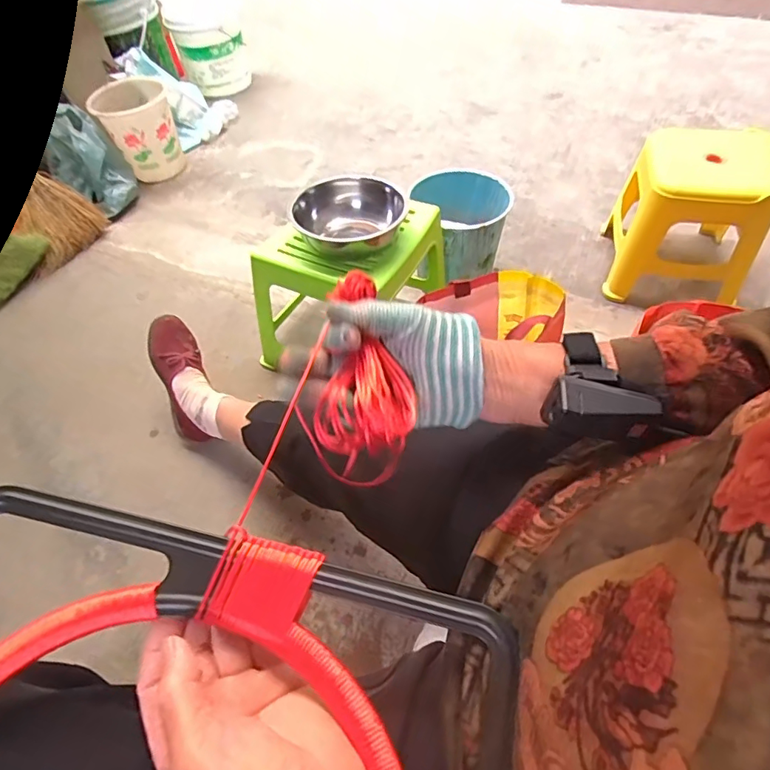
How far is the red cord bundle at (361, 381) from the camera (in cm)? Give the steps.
Edge pixels: (375, 285), (322, 461)
Actual size ≈ 13.3 cm
Size in the image = √((375 - 322)² + (461 - 285)²) = 184 px
Focal length ≈ 500 px
Depth = focal length · actual size / size in the image = 500 · 13.3 / 184 = 36.1 cm
